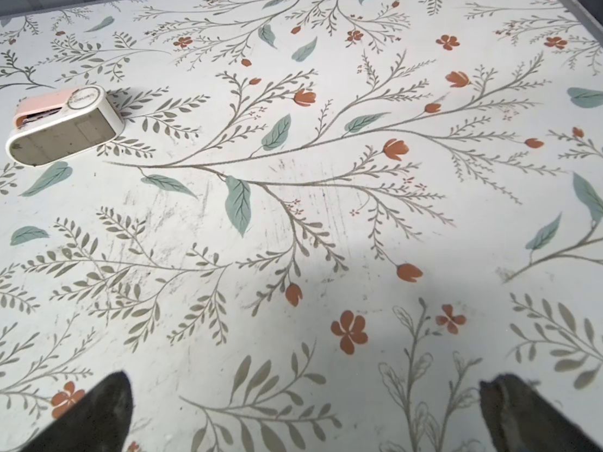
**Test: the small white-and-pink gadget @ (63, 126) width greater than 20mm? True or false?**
True.

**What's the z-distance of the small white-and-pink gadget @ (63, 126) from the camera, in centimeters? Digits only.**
22.8

